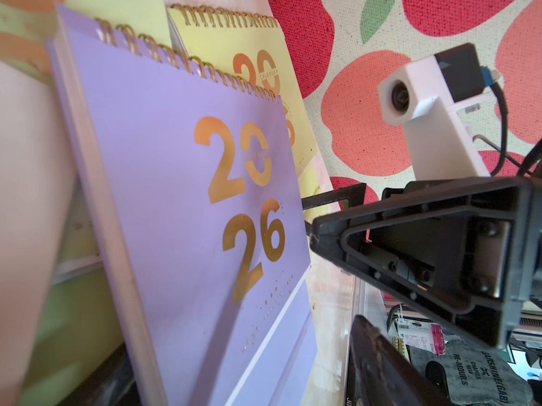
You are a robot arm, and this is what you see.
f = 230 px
**Depth estimate for point (63,390), please. Report lengths in inches.**
2.6 in.

**Work out how far point (1,18) is from the camera's viewpoint. Report lengths in inches.**
2.2 in.

**Report the depth value at point (252,70). Report lengths in inches.**
6.6 in.

**How far does the camera sit from point (267,370)? Report lengths in inches.**
4.8 in.

**How far off is point (432,44) from whoever took this picture? Report lengths in inches.**
11.3 in.

